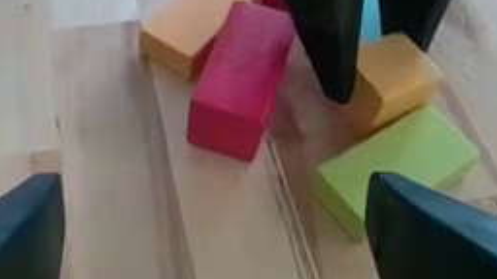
How much length does the smaller red bar located at 243,70 have (inches)? 2.6 inches.
How wide is the smaller red bar located at 243,70 where the fingers would close on it (inches)? 1.1 inches.
How far back from the lens is the smaller red bar located at 243,70 (inches)? 9.9 inches.
